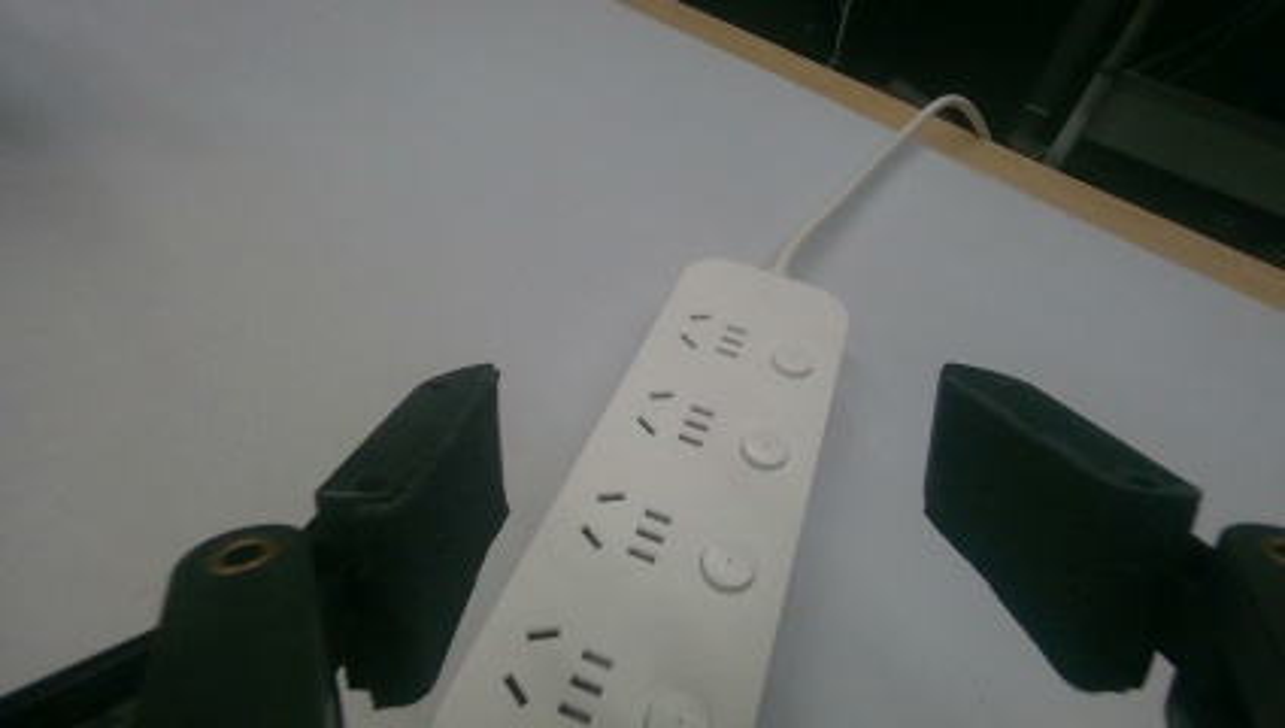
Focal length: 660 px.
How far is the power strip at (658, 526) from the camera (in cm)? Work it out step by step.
True size: about 6.6 cm
Edge pixels: (570, 476), (784, 597)
Size in the image = sqrt((784 - 570)^2 + (597 - 476)^2) = 246 px
Depth = focal length * true size / size in the image = 660 * 6.6 / 246 = 17.7 cm
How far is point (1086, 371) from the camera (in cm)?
29.4
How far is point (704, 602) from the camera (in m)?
0.17
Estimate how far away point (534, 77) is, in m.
0.43
